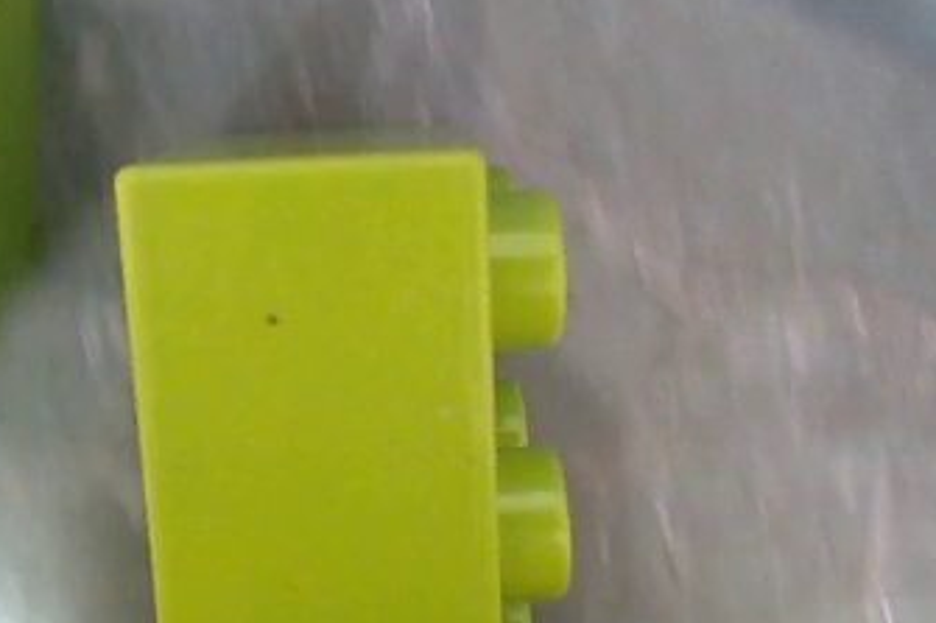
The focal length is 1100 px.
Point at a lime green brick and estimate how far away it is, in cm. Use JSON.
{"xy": [322, 297], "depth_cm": 5.6}
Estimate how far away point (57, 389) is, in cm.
9.1
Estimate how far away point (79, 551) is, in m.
0.09
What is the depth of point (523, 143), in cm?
9.1
